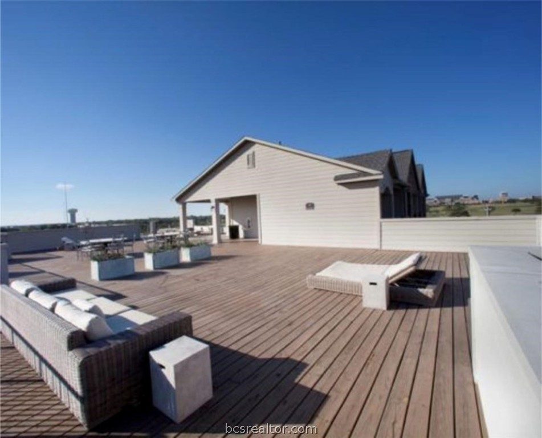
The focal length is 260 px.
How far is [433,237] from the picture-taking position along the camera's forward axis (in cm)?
884

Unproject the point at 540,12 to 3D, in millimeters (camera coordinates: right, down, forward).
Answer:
(6308, -4831, 6195)

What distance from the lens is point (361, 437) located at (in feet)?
5.84

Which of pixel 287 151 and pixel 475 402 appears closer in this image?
pixel 475 402

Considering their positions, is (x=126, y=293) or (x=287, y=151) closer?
(x=126, y=293)

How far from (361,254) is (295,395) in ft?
24.0

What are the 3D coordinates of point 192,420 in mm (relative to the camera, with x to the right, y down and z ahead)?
(-603, 1552, 2041)

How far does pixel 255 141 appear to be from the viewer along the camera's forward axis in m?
12.9

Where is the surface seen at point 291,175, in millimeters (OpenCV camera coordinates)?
(930, -1976, 11977)

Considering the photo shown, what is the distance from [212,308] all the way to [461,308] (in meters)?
3.88

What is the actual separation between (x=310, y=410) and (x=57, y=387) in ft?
7.28

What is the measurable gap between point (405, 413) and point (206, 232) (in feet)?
66.8

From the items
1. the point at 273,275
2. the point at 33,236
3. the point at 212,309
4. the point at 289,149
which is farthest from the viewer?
the point at 33,236

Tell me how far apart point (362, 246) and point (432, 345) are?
24.5ft

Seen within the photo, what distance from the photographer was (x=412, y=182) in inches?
741

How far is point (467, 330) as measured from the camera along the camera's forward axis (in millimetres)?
3250

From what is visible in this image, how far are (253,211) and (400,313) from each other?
42.9 feet

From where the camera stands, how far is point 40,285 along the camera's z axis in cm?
418

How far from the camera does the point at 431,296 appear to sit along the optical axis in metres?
4.04

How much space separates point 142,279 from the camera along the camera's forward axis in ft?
22.6

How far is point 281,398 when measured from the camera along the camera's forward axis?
7.29 ft

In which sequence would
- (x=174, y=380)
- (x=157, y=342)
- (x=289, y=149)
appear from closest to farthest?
1. (x=174, y=380)
2. (x=157, y=342)
3. (x=289, y=149)

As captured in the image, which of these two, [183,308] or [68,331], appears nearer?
[68,331]
